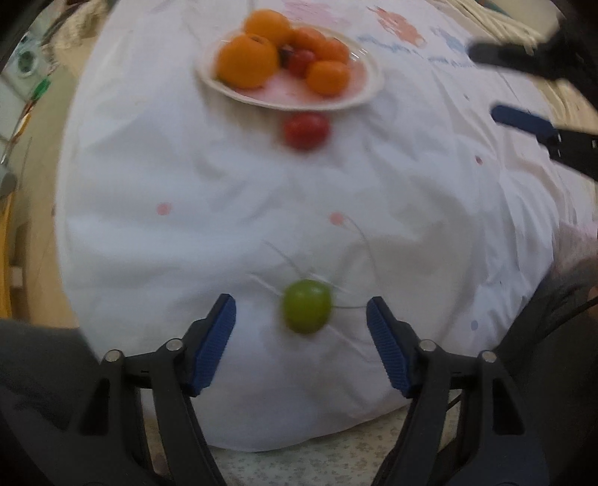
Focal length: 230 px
Input: The green fruit @ x=307, y=311 — depth?
Output: I'd say 12.3 centimeters.
Input: What's the distance between the green fruit @ x=307, y=311 and the surface at x=397, y=224?
Output: Best guess: 9.6 centimeters.
Input: Could you estimate how far the surface at x=400, y=356 is from the camera?
Output: 7.0 centimeters or so.
Input: Depth of the surface at x=431, y=316 from the viewer?
Output: Depth: 14.7 centimeters.
Input: What depth does the camera see the surface at x=275, y=240 at?
Output: Maybe 15.3 centimeters.
Input: Need the farther of the surface at x=449, y=147 and the surface at x=205, y=175 from the camera.
Output: The surface at x=449, y=147 is more distant.
Input: I'm checking: the surface at x=397, y=224 further than 8 centimeters from the camera?
Output: Yes.
